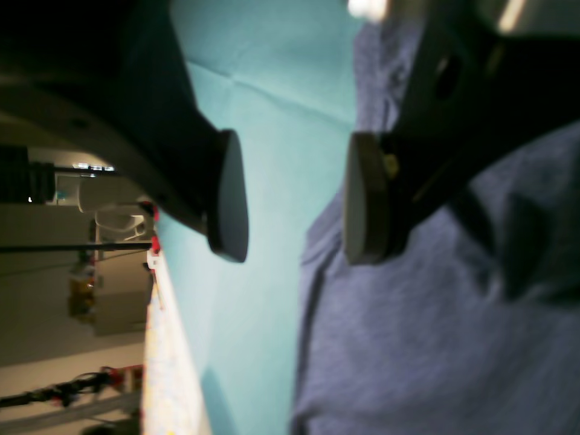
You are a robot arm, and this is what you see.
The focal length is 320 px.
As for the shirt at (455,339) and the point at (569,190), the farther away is the shirt at (455,339).
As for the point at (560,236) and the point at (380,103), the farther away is the point at (380,103).
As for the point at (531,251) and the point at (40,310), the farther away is the point at (40,310).
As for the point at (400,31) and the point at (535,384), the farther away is the point at (400,31).
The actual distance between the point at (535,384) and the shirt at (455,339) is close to 3.0 centimetres.
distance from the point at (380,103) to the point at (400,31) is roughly 3.5 centimetres
